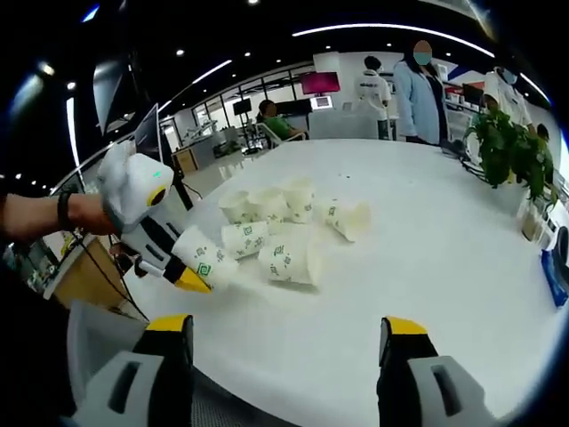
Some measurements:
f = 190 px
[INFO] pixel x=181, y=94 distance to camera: 3.68m
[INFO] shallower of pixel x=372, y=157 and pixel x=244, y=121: pixel x=372, y=157
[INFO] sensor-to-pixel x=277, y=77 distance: 3.99m
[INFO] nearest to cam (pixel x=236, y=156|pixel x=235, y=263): pixel x=235, y=263
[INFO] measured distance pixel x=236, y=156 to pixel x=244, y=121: 0.97m
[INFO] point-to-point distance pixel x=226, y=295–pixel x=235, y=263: 0.10m
